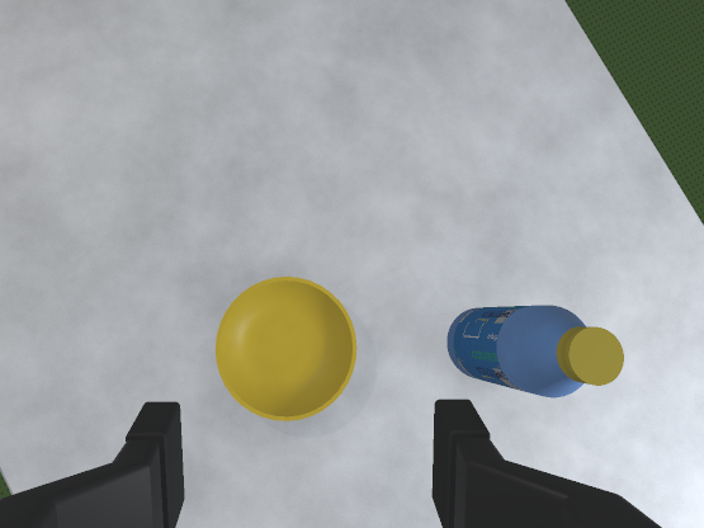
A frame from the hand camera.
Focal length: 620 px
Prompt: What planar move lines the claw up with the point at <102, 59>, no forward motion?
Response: left: 15.9cm and up: 12.6cm

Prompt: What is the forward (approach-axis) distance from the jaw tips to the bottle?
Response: 19.5cm

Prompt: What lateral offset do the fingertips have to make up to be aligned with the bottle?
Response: right: 12.9cm

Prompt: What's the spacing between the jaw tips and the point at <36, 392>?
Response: 35.4cm

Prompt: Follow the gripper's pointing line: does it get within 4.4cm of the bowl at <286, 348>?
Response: no

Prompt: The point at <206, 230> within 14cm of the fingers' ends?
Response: no

